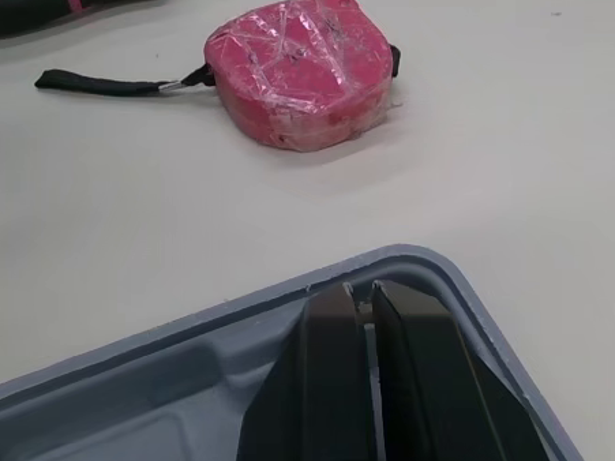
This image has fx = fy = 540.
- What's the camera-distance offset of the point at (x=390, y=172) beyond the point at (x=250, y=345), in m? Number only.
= 0.059
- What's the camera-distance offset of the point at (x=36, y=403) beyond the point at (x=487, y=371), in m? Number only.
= 0.043
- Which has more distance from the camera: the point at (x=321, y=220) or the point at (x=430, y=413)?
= point at (x=321, y=220)
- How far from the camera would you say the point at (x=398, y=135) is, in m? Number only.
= 0.189
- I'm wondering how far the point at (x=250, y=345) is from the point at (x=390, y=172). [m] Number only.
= 0.085
